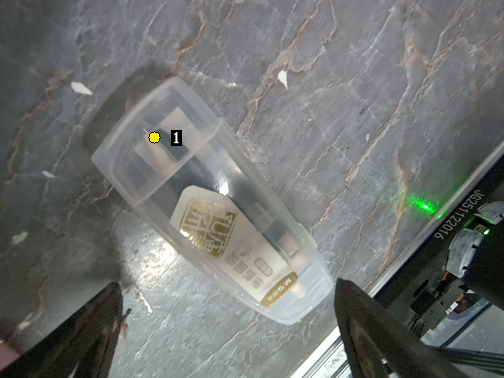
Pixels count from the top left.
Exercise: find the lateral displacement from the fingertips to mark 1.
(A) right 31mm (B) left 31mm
B
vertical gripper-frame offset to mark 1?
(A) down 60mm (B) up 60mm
B
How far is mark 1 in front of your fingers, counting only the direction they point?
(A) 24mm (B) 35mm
A
